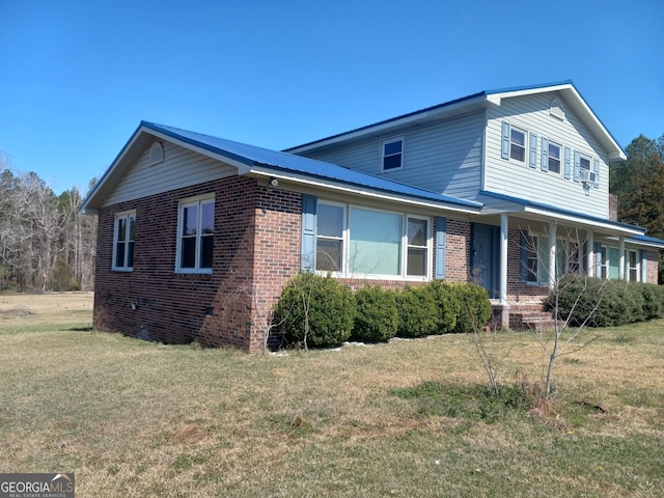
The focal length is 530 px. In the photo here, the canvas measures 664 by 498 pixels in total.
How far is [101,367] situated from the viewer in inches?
322

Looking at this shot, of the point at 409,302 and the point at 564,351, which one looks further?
the point at 409,302

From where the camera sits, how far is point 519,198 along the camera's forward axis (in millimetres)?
14156

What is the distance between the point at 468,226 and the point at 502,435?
9.84 m

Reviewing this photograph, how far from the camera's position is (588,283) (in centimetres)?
1388

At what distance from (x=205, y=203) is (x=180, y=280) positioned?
1.79 meters

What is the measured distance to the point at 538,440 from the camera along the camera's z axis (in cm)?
461

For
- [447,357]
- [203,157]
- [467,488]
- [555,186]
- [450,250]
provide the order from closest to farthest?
1. [467,488]
2. [447,357]
3. [203,157]
4. [450,250]
5. [555,186]

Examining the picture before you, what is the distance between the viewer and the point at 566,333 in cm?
1218

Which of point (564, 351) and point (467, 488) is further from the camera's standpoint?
point (564, 351)

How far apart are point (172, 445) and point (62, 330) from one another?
11.8 metres

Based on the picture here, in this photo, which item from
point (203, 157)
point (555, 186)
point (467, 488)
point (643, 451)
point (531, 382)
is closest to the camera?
point (467, 488)

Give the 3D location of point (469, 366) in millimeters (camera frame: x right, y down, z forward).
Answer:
(2075, 1778, 7934)

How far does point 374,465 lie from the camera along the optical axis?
4070 millimetres

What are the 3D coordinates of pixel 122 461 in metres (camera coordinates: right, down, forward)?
(-1.69, 1.71, 4.24)

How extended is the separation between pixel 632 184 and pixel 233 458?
2081 inches

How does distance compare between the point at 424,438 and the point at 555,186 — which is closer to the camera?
the point at 424,438

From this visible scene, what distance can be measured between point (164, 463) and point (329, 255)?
7.00 meters

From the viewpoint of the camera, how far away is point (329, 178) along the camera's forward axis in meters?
10.1

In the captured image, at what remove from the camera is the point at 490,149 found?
1419 centimetres

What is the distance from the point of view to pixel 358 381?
22.9 feet

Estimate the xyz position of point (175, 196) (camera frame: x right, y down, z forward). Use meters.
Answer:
(-3.56, -1.19, 11.97)

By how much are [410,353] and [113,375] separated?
4884 mm
